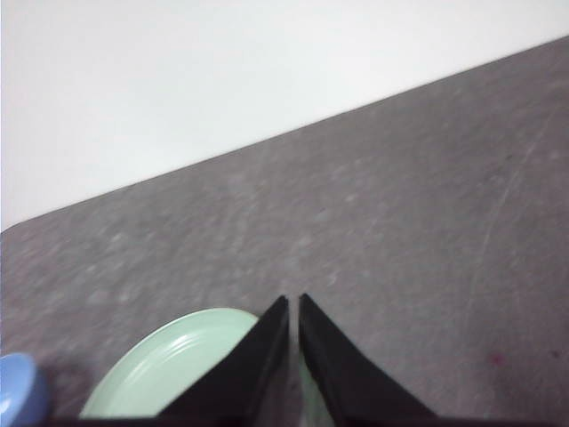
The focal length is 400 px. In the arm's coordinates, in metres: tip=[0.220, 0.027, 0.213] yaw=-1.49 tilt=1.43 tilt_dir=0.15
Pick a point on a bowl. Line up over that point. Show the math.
Bowl: pixel (24, 391)
Spot straight below the gripper: below the picture
Error right in the picture ≈ -0.334 m
Error up in the picture ≈ 0.150 m
Picture right, in the arm's axes = (cos(yaw), sin(yaw)) = (cos(-1.49), sin(-1.49)) = (0.081, -0.997)
Picture up, in the arm's axes = (-sin(yaw), cos(yaw)) = (0.997, 0.081)
Move = error right × picture right + error up × picture up = -0.334 × (0.081, -0.997) + 0.150 × (0.997, 0.081) = (0.122, 0.345) m
Goal = tip + move = (0.220, 0.027) + (0.122, 0.345) = (0.342, 0.372) m
Distance to move = √(0.122² + 0.345²) = 0.366 m
Already lined up (within 0.02 m)? 0.366 ≥ 0.02, so no
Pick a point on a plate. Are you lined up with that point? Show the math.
Plate: pixel (174, 356)
Spot straight below the gripper: below the picture
Error right in the picture ≈ -0.206 m
Error up in the picture ≈ 0.185 m
Picture right, in the arm's axes = (cos(yaw), sin(yaw)) = (cos(-1.49), sin(-1.49)) = (0.081, -0.997)
Picture up, in the arm's axes = (-sin(yaw), cos(yaw)) = (0.997, 0.081)
Move = error right × picture right + error up × picture up = -0.206 × (0.081, -0.997) + 0.185 × (0.997, 0.081) = (0.168, 0.220) m
Goal = tip + move = (0.220, 0.027) + (0.168, 0.220) = (0.388, 0.247) m
Distance to move = √(0.168² + 0.220²) = 0.277 m
Lined up (within 0.02 m)? 0.277 ≥ 0.02, so no
